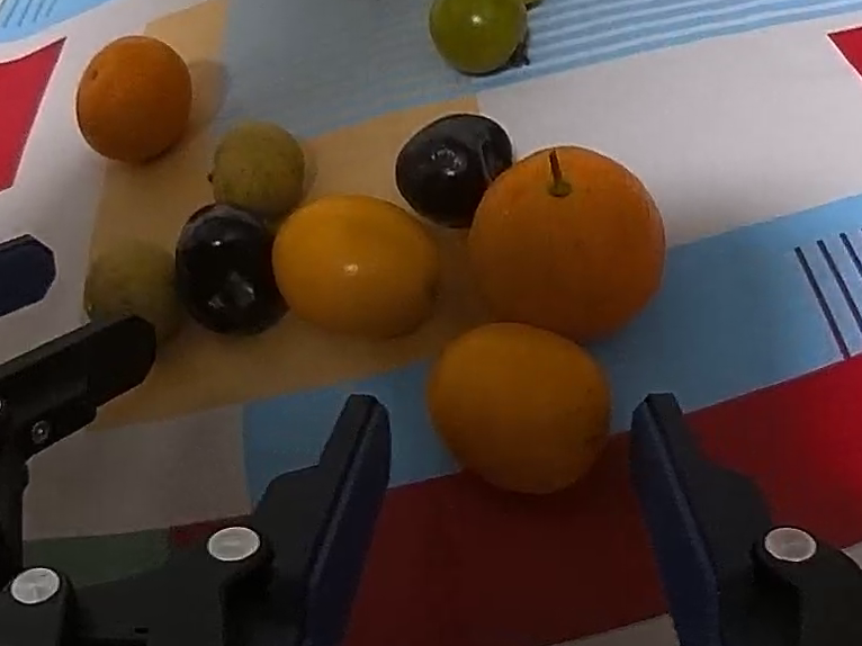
Sweeping a vertical line from the image's left edge toward its right, would it reach the big stemmed orange at pixel column 568, row 241 before the lone orange at pixel column 135, row 97?
[A] yes
[B] no

B

If I put my fingers on the left side of the lone orange at pixel column 135, row 97, from the camera's view, are they between the lone orange at pixel column 135, row 97 and the small orange at pixel column 520, row 406?
[A] no
[B] yes

A

If the photo is cropped starting at the lower edge, would the lone orange at pixel column 135, row 97 be removed before the small orange at pixel column 520, row 406?
[A] no
[B] yes

A

Sweeping upward from the bottom border of the picture, would the lone orange at pixel column 135, row 97 be reached before the big stemmed orange at pixel column 568, row 241?
[A] yes
[B] no

B

